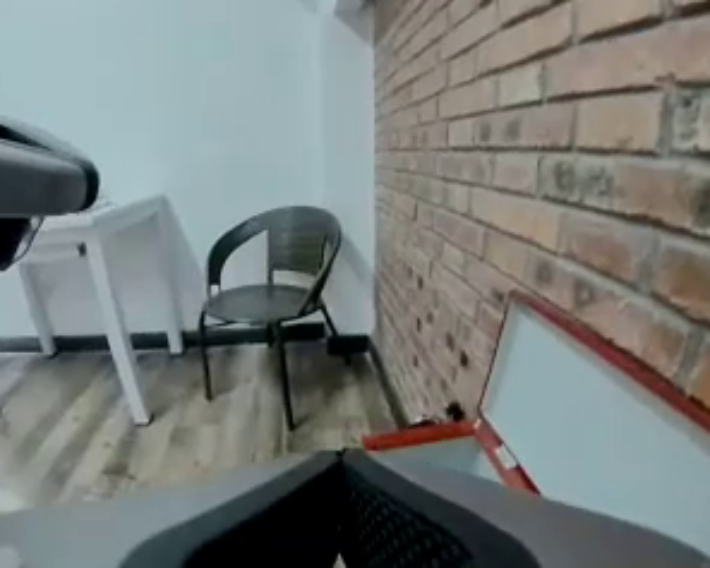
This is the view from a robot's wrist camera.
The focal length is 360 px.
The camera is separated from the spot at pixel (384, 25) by 104 cm.
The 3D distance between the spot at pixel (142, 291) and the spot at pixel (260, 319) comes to 83 cm.
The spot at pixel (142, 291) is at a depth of 155 cm.
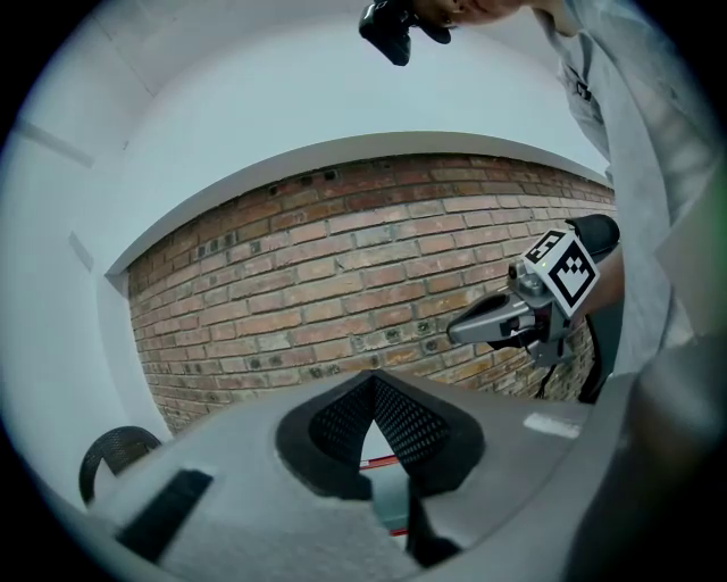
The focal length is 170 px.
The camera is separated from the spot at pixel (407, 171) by 49 cm.
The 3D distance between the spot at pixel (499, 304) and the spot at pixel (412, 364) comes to 34 cm.
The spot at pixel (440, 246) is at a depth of 49 cm.
